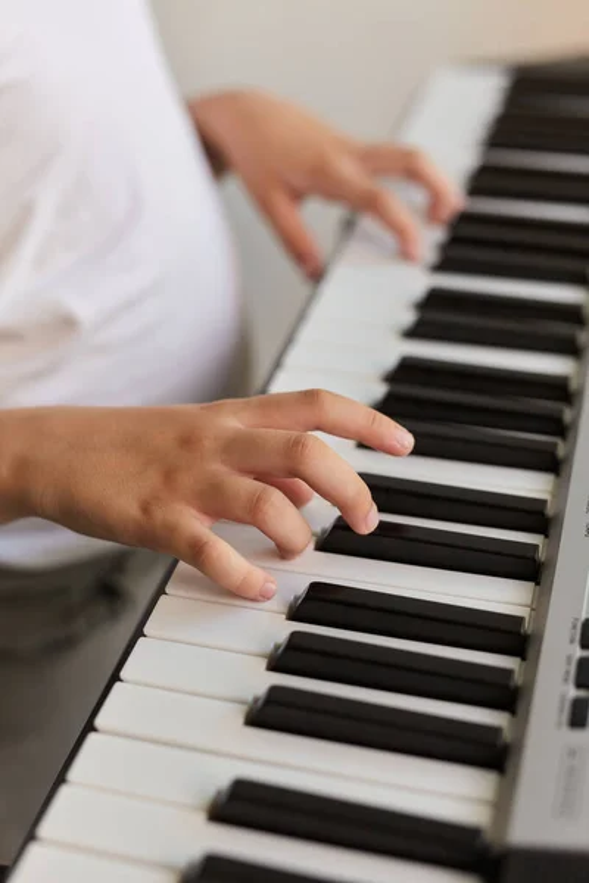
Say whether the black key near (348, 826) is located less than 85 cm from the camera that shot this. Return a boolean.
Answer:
true
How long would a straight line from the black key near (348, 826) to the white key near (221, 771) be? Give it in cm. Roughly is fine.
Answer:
Looks like 4 cm.
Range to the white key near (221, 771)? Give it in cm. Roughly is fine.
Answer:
I'd estimate 52 cm.
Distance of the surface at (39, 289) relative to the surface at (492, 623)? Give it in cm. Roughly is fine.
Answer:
Just about 26 cm.
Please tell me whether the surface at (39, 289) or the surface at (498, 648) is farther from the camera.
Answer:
The surface at (39, 289) is farther.
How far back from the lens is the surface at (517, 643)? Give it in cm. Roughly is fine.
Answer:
It's 55 cm away.
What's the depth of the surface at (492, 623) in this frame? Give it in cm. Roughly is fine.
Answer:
About 56 cm.
